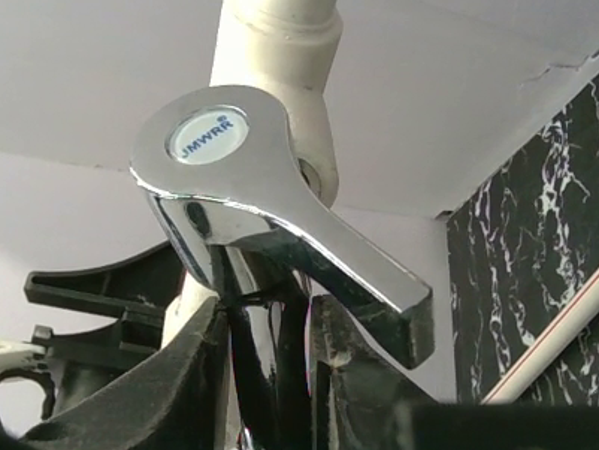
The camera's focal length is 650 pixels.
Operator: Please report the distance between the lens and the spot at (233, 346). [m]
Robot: 0.137 m from the camera.
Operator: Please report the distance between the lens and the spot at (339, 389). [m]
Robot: 0.090 m from the camera.
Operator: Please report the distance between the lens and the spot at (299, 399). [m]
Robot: 0.133 m from the camera.
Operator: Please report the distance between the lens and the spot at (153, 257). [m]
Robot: 0.350 m from the camera.
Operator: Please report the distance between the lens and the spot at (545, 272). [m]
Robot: 0.690 m from the camera.
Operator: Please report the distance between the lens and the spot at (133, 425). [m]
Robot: 0.076 m from the camera.
